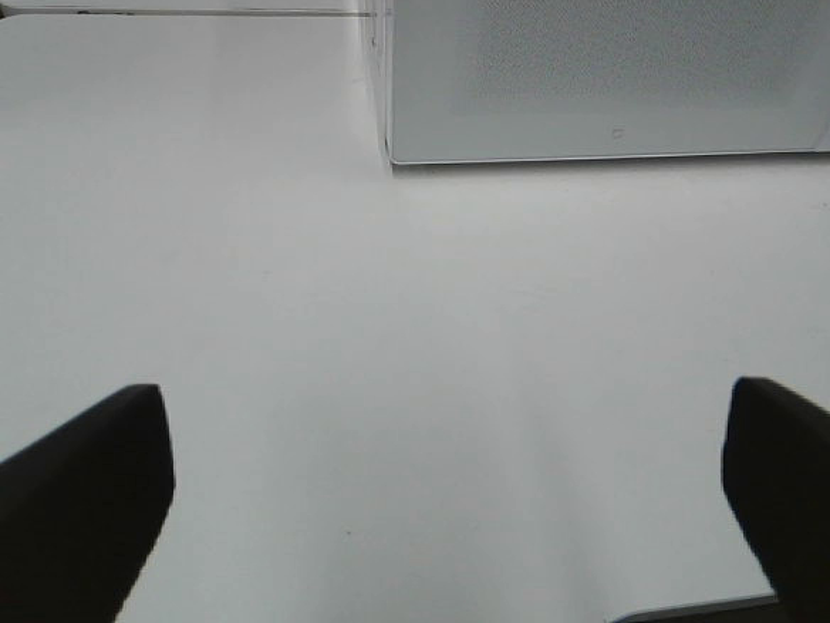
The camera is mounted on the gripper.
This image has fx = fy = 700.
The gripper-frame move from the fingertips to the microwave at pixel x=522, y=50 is 5.2 centimetres to the right, 3.1 centimetres up and 38.1 centimetres forward.
